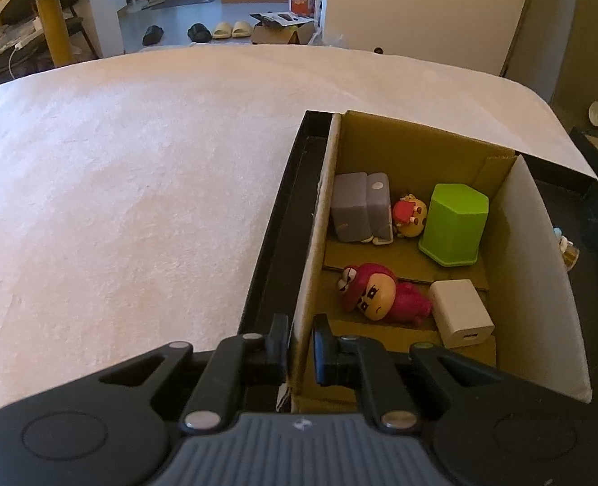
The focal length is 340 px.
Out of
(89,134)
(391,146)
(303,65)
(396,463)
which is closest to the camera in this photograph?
(396,463)

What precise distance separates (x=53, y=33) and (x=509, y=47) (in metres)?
1.890

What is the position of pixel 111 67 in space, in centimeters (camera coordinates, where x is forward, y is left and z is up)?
(51.4, 36.6, 34.1)

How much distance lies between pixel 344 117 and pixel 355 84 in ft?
0.925

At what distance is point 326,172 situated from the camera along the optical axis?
0.183m

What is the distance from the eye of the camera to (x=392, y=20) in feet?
4.028

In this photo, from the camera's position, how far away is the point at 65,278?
9.76 inches

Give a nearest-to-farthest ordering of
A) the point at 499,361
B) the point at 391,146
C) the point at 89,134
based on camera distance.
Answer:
the point at 499,361, the point at 391,146, the point at 89,134

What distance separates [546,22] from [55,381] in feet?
5.686

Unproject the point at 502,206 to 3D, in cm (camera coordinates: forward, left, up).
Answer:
(23.8, -16.6, 3.0)

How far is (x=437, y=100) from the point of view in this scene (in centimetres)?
44.9

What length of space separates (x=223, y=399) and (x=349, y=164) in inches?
8.90

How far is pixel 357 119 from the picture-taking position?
8.95 inches

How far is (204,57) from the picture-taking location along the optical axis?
1.678ft

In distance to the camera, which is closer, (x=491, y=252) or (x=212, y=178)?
(x=491, y=252)

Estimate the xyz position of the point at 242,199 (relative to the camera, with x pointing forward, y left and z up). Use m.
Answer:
(0.310, 0.053, 0.041)

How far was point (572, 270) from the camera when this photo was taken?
0.901 feet

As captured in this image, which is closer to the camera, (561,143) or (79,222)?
(79,222)

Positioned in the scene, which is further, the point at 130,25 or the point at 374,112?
the point at 130,25

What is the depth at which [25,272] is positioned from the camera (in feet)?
0.816

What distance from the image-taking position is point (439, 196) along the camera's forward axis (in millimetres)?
240

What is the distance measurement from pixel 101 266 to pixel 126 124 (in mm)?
233

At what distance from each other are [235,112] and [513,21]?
1.558m
